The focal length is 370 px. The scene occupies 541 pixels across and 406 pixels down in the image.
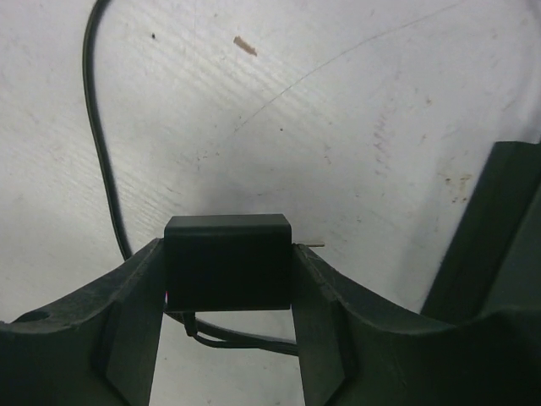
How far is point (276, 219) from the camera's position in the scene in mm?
151

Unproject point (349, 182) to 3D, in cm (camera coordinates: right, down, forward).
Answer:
(3.9, -1.0, 18.6)

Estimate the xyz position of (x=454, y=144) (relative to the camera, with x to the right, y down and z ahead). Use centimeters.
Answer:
(8.9, -2.9, 18.6)

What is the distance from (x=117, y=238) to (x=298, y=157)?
0.328ft

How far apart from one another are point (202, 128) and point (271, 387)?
14.9cm

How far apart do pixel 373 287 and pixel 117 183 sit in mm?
144

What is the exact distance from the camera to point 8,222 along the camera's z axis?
0.177m

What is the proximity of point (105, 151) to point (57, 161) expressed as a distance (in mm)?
25

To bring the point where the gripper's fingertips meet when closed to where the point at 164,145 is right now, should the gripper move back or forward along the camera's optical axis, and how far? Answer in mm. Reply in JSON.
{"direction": "forward", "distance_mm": 27}

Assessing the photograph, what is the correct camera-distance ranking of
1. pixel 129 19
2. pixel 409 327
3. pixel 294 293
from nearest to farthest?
pixel 409 327 → pixel 294 293 → pixel 129 19

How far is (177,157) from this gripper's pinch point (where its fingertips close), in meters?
0.057

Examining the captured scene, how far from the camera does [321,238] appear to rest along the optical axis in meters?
0.192

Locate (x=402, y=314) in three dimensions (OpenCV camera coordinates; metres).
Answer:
(0.027, 0.023, 0.077)

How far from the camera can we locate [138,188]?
7.03 inches

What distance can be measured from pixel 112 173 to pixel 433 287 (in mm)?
176

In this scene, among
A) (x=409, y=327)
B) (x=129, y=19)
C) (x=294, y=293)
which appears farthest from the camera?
(x=129, y=19)

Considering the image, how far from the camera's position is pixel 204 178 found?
0.591ft

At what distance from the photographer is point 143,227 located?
18.3 cm

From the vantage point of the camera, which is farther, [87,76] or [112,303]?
[87,76]

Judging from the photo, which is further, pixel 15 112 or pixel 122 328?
pixel 15 112

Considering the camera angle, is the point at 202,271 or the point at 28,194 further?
the point at 28,194

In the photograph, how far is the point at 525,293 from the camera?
0.543ft

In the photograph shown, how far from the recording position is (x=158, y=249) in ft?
0.415

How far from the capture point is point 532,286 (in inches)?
6.49

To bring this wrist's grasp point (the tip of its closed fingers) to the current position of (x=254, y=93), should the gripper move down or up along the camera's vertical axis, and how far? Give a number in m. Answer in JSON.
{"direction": "up", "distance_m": 0.070}

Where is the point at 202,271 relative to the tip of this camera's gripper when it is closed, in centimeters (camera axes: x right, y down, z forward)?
(-0.9, 0.8, -0.8)

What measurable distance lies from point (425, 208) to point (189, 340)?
0.143 metres
